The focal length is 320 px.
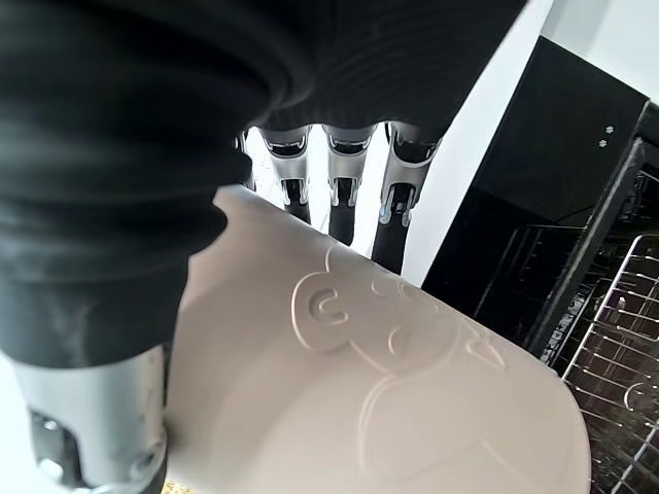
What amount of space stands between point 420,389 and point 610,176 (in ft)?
0.755

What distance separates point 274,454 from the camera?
7.3cm

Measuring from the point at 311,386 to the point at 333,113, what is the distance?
65 millimetres

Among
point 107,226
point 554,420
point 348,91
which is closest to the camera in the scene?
point 107,226

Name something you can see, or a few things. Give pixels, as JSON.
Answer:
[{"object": "tall pink cup", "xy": [391, 391]}]

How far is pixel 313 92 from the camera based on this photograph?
0.212 feet

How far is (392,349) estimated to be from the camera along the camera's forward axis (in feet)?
0.290

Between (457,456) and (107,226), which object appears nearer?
(107,226)

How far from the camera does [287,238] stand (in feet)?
0.325

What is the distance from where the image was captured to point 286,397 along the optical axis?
0.076 meters

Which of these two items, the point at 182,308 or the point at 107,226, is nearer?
the point at 107,226

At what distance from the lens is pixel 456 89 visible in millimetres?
71

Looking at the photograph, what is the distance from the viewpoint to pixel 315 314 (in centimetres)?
8.7

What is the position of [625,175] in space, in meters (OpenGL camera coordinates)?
(0.208, 0.060, -0.214)

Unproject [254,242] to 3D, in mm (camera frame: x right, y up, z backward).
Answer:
(-18, 7, -95)

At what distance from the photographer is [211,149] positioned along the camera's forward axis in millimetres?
50

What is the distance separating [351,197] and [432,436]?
10.6 cm

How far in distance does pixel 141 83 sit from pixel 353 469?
0.266 feet
